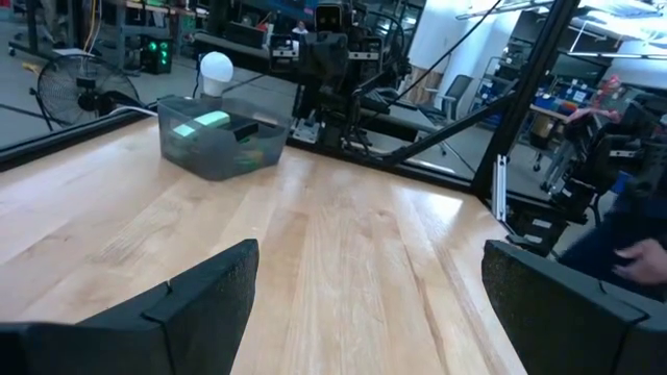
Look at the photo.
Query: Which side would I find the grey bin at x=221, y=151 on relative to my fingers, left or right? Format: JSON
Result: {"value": "left"}
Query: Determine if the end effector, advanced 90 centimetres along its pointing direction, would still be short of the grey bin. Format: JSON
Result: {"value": false}
